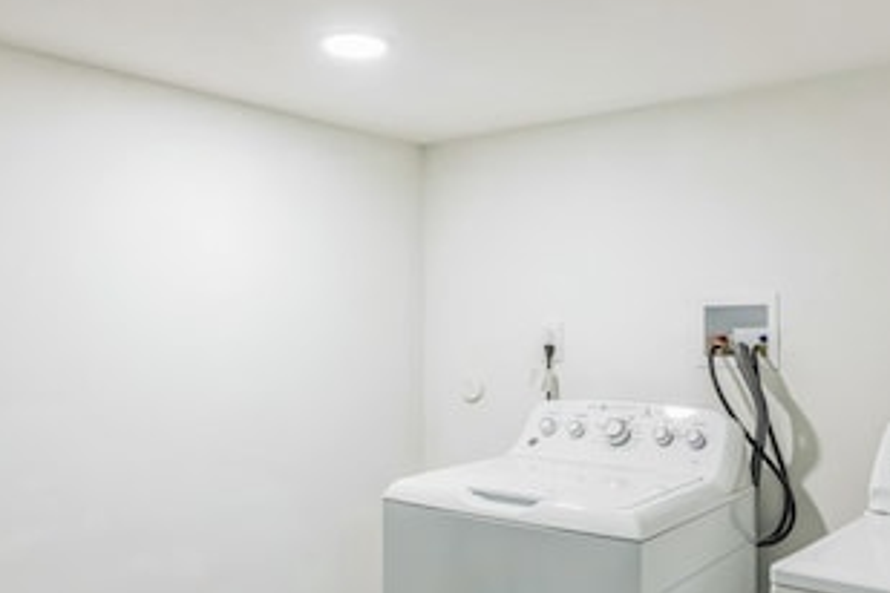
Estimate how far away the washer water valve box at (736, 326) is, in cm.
228.5
